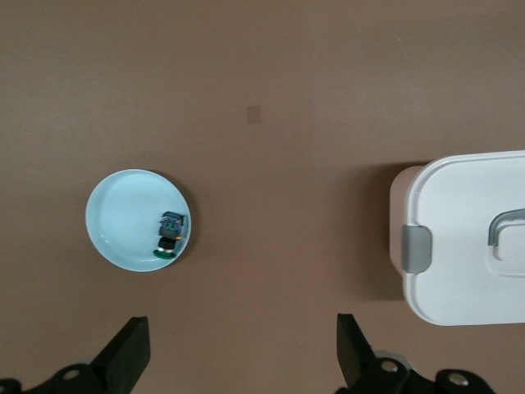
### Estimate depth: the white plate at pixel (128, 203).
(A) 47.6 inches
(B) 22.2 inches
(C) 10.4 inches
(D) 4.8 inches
B

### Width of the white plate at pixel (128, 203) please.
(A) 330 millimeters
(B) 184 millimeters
B

